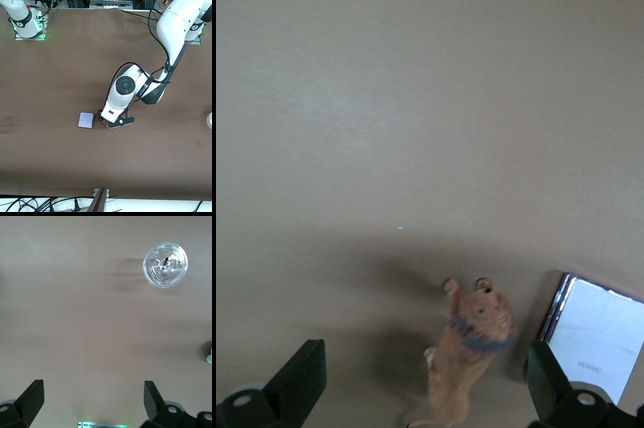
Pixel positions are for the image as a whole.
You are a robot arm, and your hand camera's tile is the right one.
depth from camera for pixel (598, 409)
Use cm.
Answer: ~9.6 centimeters
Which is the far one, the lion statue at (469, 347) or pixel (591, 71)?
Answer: Pixel (591, 71)
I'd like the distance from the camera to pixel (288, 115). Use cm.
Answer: ~22.6 centimeters
